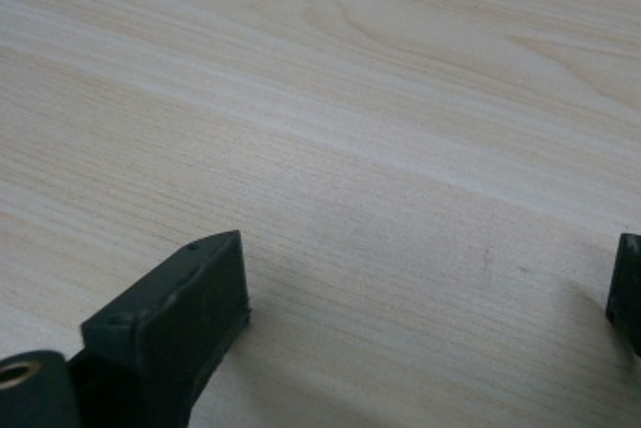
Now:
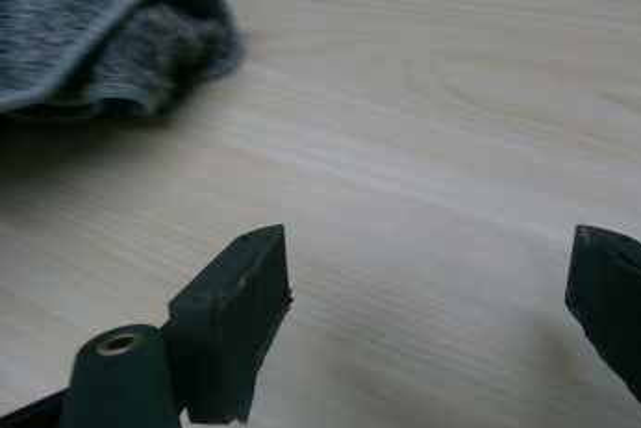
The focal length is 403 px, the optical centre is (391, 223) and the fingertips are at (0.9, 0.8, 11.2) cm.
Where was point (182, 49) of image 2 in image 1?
out of view
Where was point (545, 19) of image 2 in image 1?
out of view
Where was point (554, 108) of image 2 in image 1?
[460, 48]
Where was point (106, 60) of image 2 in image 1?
out of view
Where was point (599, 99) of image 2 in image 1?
[506, 41]
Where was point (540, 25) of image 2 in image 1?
out of view
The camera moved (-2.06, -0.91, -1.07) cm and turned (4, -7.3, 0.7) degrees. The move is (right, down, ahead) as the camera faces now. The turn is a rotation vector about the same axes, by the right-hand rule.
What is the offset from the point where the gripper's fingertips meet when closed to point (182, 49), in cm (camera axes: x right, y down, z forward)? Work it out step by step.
In image 1: out of view, so can't triangulate
Depth ≈ 16.9 cm
Right of the camera = (x - centre x) · depth / focal length = (182 - 391) · 16.9 / 403 = -8.8 cm
Down from the camera = (y - centre y) · depth / focal length = (49 - 223) · 16.9 / 403 = -7.3 cm
Offset = (right, down, depth) - fingertips = (-8.8, -7.3, 16.9) - (0.9, 0.8, 11.2) = (-9.7, -8.1, 5.7) cm
Is that point where the fingertips would close? no
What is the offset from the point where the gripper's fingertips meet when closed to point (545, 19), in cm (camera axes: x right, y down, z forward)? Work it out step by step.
In image 1: out of view, so can't triangulate
Depth ≈ 18.4 cm
Right of the camera = (x - centre x) · depth / focal length = (545 - 391) · 18.4 / 403 = 7.0 cm
Down from the camera = (y - centre y) · depth / focal length = (19 - 223) · 18.4 / 403 = -9.3 cm
Offset = (right, down, depth) - fingertips = (7.0, -9.3, 18.4) - (0.9, 0.8, 11.2) = (6.1, -10.1, 7.2) cm
Is that point where the fingertips would close? no
